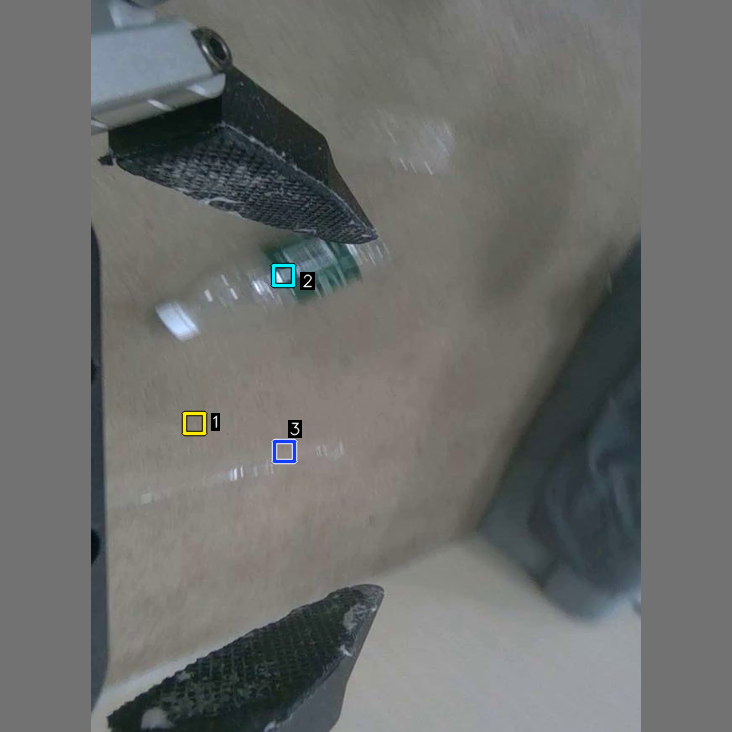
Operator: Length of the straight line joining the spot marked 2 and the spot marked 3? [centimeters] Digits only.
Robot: 28.0
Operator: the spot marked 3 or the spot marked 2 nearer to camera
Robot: spot marked 2
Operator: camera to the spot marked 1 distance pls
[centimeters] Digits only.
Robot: 48.8
